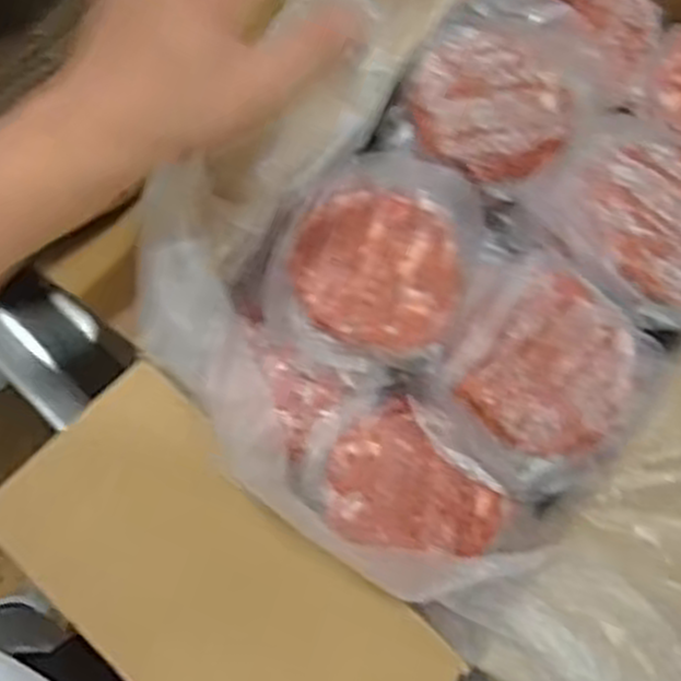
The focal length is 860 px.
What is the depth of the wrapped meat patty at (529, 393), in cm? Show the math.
Endpoints: (598, 289), (463, 458)
True span ≈ 11.2 cm
Span in pixels = √((598 − 463)² + (458 − 289)²) = 216 px
Distance = focal length × true span ÷ span in pixels = 860 × 11.2 ÷ 216 = 44.6 cm
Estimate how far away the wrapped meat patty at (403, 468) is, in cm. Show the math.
Endpoints: (325, 501), (504, 501)
True span ≈ 9.4 cm
Span in pixels = 504 − 325 = 179 px
Distance = focal length × true span ÷ span in pixels = 860 × 9.4 ÷ 179 = 45.2 cm
